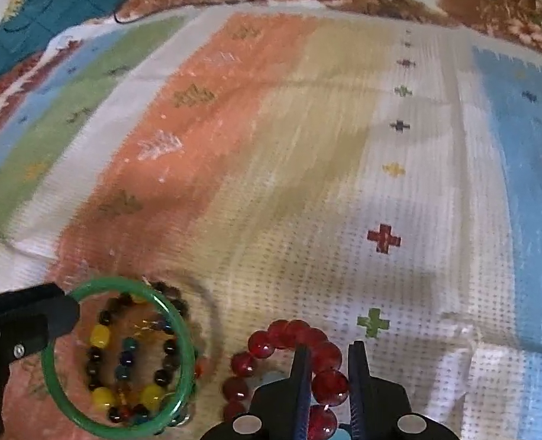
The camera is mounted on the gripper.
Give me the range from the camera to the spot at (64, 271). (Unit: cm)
23.3 cm.
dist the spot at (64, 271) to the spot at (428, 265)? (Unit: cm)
The distance is about 24.5 cm.
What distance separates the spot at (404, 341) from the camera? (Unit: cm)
Somewhere near 16.8 cm.
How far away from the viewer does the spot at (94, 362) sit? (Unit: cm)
Looks like 19.0 cm.
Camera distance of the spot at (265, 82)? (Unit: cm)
I'd estimate 33.4 cm.
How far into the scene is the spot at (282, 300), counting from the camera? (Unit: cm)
Somewhere near 19.4 cm.
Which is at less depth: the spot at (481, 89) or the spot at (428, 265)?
That's the spot at (428, 265).
